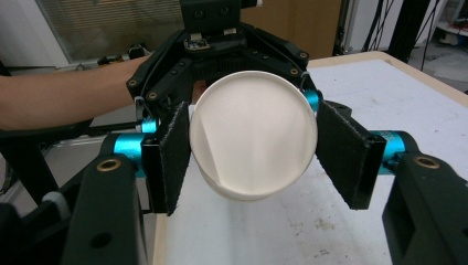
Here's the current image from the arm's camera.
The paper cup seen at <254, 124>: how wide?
53 mm

